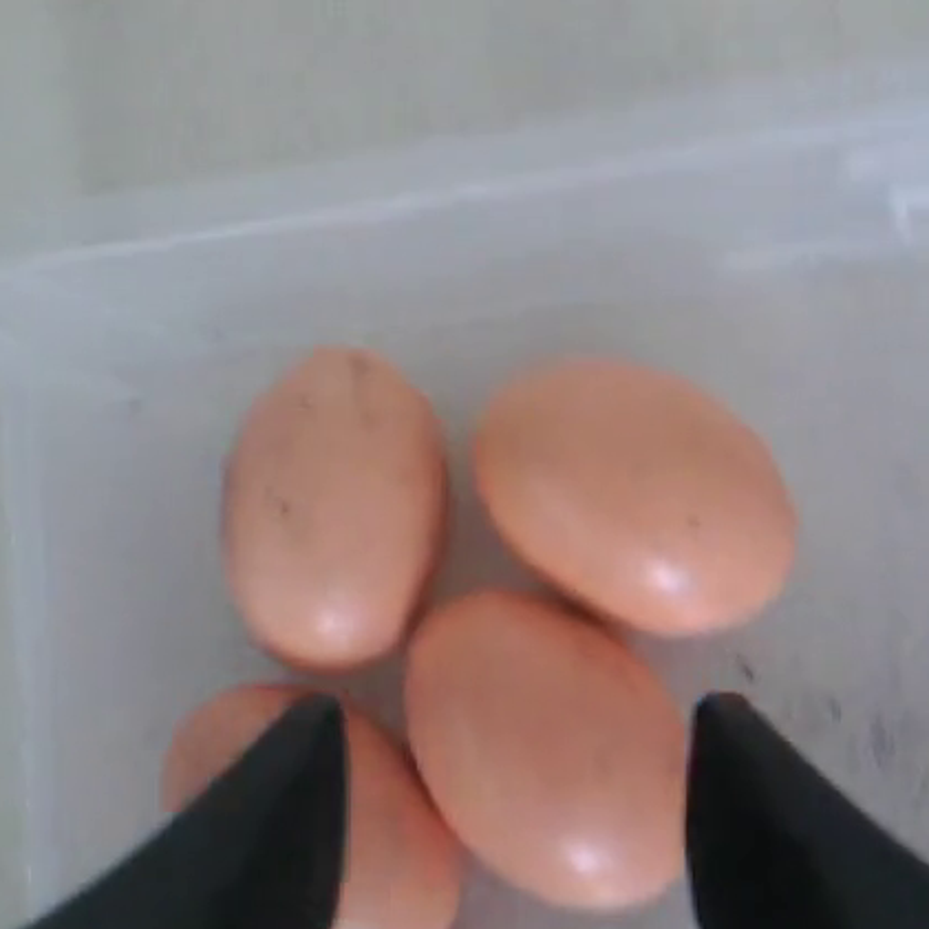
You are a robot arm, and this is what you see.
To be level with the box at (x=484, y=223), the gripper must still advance 121 mm.
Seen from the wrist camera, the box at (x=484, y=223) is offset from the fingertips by 6 mm left.
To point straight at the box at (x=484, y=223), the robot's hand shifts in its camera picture up.
